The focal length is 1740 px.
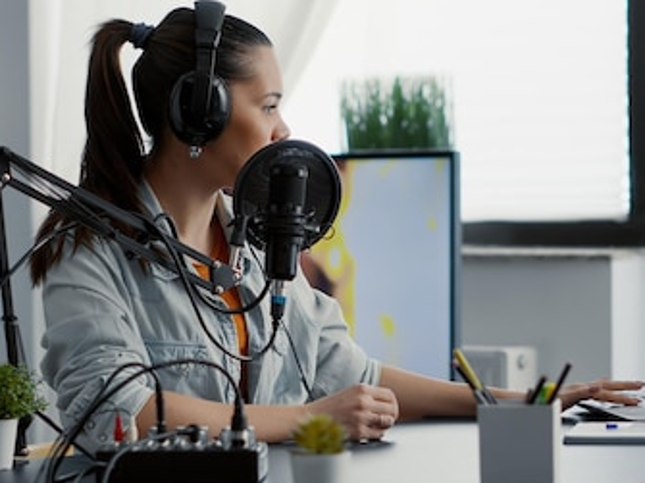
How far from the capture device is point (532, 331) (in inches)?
145

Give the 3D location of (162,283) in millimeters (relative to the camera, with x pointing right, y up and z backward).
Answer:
(-204, -54, -2235)

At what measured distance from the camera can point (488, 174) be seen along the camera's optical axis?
12.8 ft

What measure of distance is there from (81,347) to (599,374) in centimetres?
176

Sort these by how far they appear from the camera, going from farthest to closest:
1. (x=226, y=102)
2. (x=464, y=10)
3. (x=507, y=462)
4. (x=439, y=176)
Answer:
(x=464, y=10)
(x=439, y=176)
(x=226, y=102)
(x=507, y=462)

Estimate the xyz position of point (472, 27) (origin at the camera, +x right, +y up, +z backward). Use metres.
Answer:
(0.34, 0.48, -3.91)

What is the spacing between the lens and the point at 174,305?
2.23 meters

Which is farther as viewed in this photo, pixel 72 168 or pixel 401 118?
pixel 72 168

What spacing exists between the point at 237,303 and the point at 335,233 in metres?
1.09

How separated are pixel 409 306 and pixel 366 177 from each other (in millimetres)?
266

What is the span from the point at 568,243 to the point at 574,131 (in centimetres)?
24

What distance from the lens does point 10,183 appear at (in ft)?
6.11

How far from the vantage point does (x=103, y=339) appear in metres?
2.05

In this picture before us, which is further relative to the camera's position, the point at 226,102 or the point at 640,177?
the point at 640,177

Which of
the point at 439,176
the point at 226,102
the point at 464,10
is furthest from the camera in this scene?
the point at 464,10

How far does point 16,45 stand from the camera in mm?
4469

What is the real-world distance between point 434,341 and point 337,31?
3.54ft

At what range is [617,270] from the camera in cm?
359

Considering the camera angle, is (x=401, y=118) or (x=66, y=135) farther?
(x=66, y=135)

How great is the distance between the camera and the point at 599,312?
359cm

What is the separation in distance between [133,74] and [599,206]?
5.36 ft

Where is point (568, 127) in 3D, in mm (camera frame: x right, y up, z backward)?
(538, 248, -3788)

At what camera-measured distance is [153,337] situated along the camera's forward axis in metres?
2.21
